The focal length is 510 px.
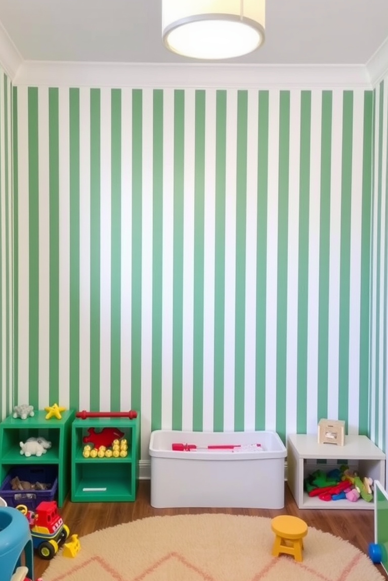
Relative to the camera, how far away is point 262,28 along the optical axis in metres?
1.72

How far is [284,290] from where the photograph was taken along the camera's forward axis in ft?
10.5

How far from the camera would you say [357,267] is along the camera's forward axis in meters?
3.18

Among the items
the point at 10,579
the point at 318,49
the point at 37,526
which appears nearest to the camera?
the point at 10,579

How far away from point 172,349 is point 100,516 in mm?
1044

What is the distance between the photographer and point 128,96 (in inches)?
124

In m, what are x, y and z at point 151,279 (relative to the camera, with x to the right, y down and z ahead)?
(-0.27, -0.07, 3.17)

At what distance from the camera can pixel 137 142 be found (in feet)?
10.4

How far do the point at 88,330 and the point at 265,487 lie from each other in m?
1.41

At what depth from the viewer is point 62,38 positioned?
2758mm

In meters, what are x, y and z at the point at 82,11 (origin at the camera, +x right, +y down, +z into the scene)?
(-0.54, -1.35, 2.47)

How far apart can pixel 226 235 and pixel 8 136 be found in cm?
144

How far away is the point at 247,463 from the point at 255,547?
477 mm

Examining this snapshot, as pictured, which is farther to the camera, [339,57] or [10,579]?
[339,57]

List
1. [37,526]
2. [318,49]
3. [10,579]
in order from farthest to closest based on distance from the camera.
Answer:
[318,49] → [37,526] → [10,579]

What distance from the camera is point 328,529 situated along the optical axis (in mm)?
2620

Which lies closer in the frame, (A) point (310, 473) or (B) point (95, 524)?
(B) point (95, 524)

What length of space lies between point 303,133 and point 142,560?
2557 mm

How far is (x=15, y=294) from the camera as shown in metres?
3.15

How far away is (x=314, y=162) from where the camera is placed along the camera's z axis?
10.4 ft

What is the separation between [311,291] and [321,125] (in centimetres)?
104

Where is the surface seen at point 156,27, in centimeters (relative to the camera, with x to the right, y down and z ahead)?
(-19, -134, 260)
